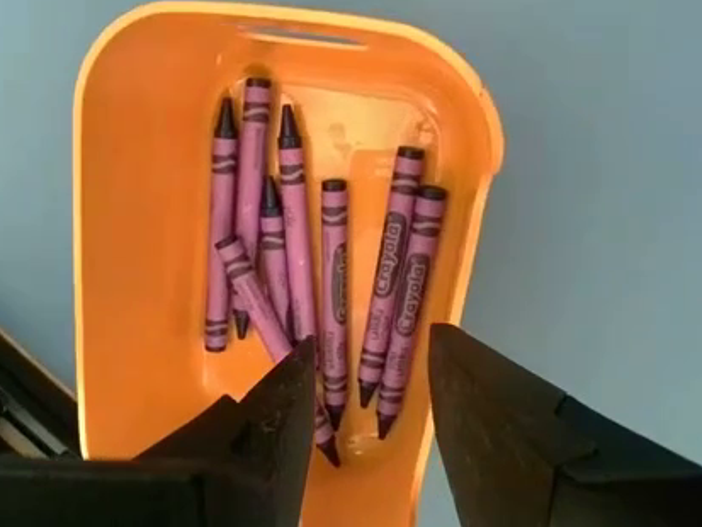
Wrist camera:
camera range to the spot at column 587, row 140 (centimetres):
16
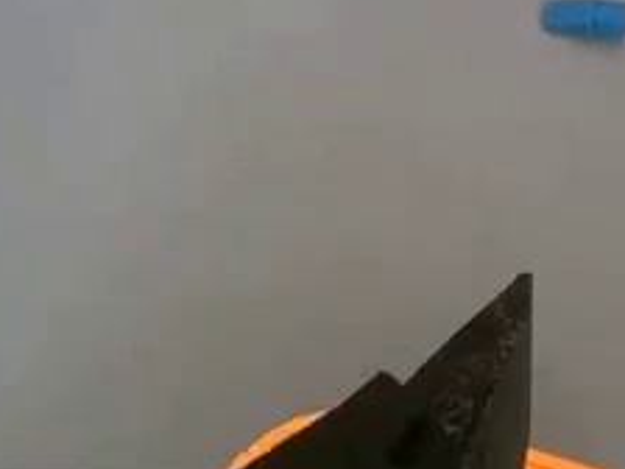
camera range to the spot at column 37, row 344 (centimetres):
25
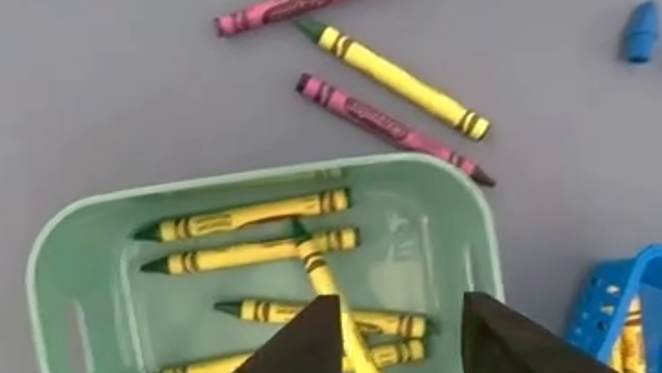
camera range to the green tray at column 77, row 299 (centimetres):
22
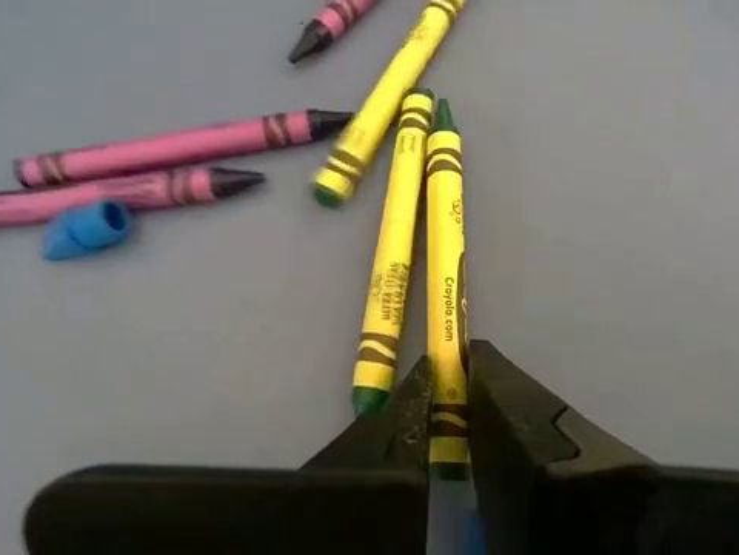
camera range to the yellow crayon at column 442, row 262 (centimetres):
11
